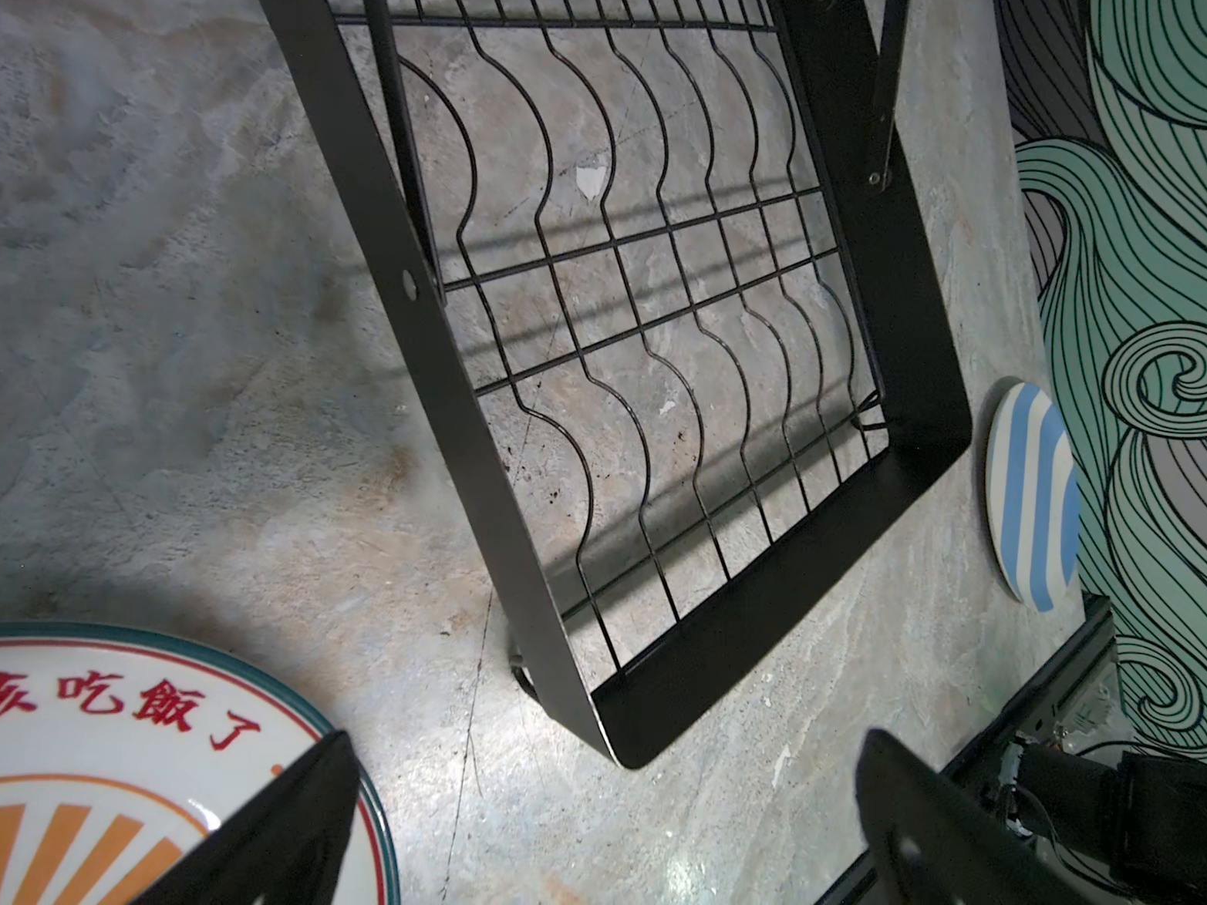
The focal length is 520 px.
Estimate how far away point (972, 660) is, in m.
0.42
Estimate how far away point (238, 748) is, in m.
0.16
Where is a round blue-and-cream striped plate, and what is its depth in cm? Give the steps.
Position in the image: (1030, 459)
Opposite edges: (1032, 384), (1032, 604)
Apparent size = 604 - 384 = 220 px
Physical size ≈ 19.6 cm
Depth = focal length * physical size / apparent size = 520 * 19.6 / 220 = 46.3 cm
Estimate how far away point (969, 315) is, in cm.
46.2
